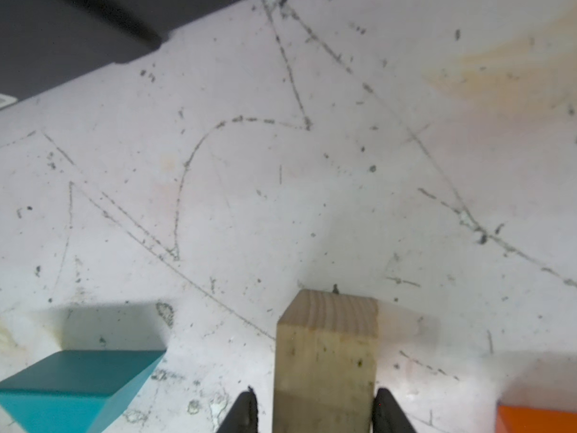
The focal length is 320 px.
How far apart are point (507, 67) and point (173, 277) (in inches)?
5.38

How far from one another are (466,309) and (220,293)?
3.57 inches

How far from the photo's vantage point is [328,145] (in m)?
0.112

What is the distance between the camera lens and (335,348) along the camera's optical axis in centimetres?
8.7

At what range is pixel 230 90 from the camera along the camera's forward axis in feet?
0.393

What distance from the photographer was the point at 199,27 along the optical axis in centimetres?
12.1

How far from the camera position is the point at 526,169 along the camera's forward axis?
9.5 cm

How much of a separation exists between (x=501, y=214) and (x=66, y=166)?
169 mm

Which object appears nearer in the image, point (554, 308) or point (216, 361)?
point (554, 308)

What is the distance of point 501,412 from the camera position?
10.2cm

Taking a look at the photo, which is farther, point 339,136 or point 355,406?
point 339,136

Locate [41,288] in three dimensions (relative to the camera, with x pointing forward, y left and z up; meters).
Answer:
(0.155, 0.113, -0.031)

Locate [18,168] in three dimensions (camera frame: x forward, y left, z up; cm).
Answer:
(15.1, 11.8, 2.0)

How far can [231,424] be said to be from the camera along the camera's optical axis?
0.078 m

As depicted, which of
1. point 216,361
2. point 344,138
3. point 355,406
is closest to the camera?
point 355,406

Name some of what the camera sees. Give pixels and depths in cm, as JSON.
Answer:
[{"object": "teal triangle", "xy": [75, 396], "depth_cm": 11.5}, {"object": "plain-wood block", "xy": [325, 391], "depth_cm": 8.9}]

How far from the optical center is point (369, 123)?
0.107 meters

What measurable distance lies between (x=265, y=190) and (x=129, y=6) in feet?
0.211
